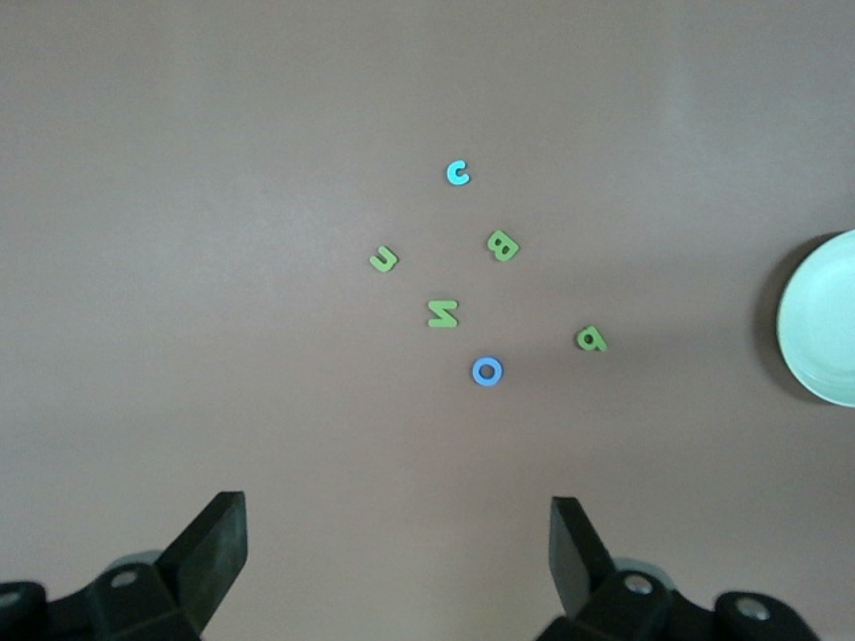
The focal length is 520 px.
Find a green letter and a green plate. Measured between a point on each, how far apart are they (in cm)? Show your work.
Green letter: at (441, 307), depth ~ 58.9 cm
Green plate: at (818, 301), depth ~ 58.2 cm
Offset in the image plane ~ 42.8 cm
Depth offset = 58.9 - 58.2 = 0.7 cm
Straight-line distance = sqrt(offset in the image plane**2 + depth offset**2) = sqrt(42.8**2 + 0.7**2) = 42.8 cm
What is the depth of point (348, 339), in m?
0.598
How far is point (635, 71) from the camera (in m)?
0.555
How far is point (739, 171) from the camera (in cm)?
56.8
